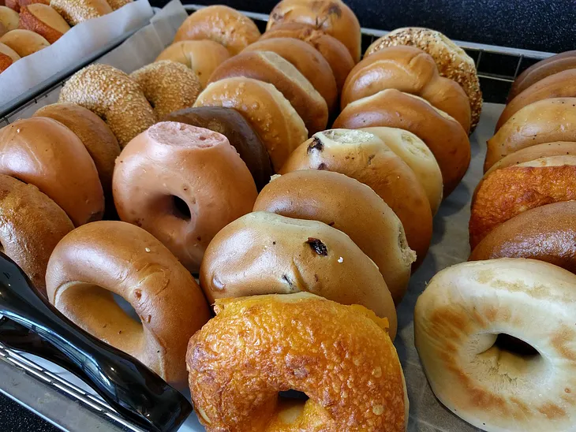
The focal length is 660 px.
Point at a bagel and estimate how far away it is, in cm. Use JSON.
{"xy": [293, 263], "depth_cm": 36.3}
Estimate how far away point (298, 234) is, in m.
0.370
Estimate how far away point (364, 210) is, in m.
0.398
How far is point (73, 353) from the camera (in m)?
0.355
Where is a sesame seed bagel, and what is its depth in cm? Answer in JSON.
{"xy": [443, 59], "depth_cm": 57.7}
